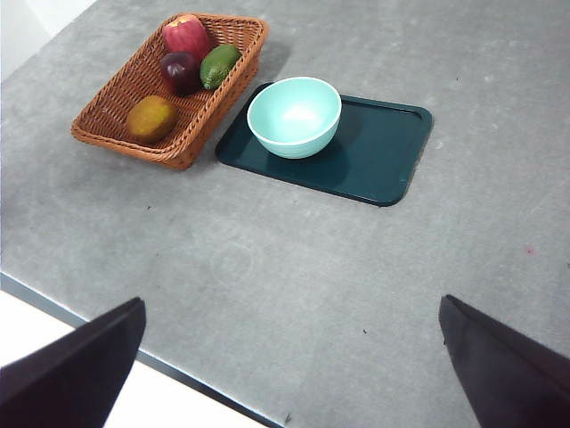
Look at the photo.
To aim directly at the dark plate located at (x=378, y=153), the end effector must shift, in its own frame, down.
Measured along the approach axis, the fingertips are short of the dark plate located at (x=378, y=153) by 0.402m.
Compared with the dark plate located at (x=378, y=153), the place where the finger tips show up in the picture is lower.
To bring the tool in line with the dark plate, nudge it right.
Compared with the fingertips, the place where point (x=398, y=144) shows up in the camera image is higher.
